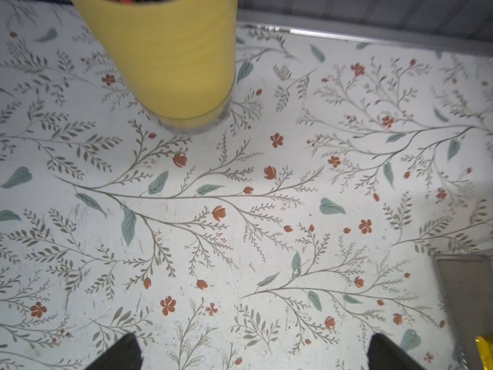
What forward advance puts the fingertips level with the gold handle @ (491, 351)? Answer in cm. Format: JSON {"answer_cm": 7.4}
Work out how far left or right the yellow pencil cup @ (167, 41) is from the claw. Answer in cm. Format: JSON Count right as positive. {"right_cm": -5.3}
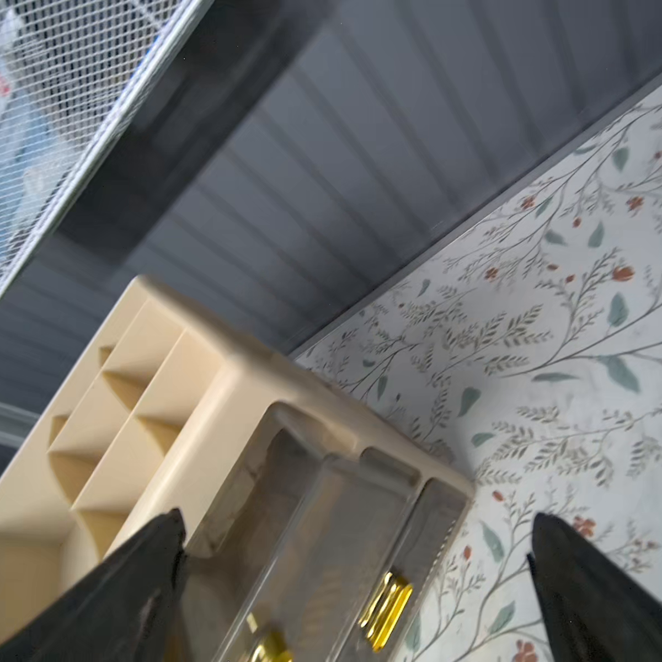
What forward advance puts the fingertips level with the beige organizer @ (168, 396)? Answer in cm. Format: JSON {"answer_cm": 13.1}
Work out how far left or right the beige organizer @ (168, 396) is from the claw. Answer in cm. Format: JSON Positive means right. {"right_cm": -12.5}
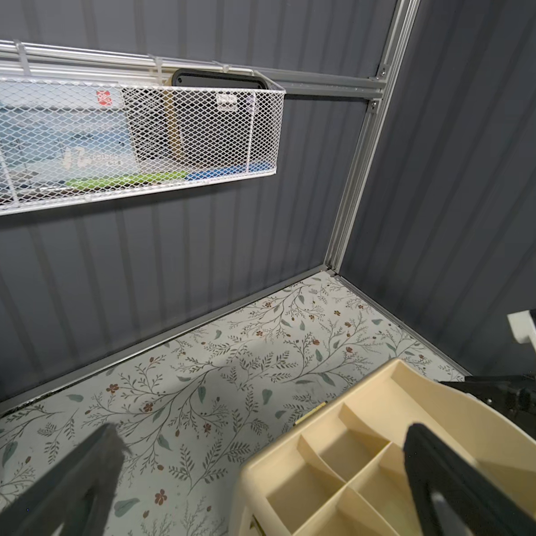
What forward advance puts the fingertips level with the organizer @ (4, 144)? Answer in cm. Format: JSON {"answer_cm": 24.6}
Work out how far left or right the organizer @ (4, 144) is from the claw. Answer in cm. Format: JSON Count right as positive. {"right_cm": -24.7}
